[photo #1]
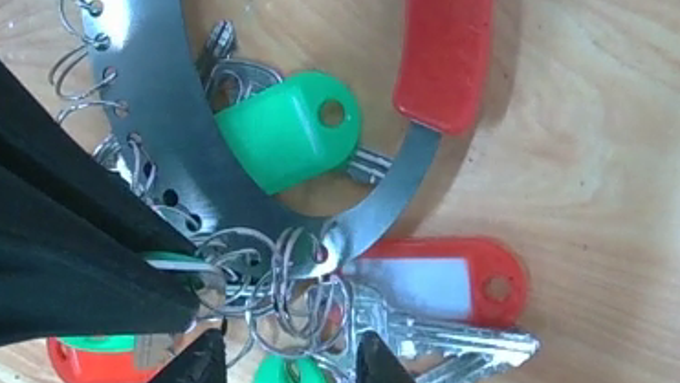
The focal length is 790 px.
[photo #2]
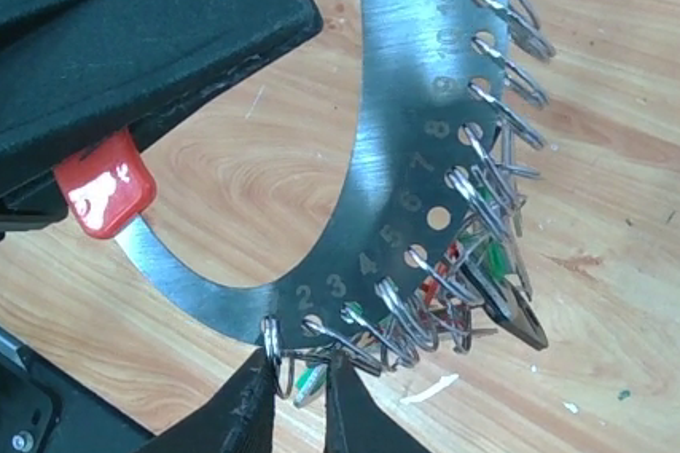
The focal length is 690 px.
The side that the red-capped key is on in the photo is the left.
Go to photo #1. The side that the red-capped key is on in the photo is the right.
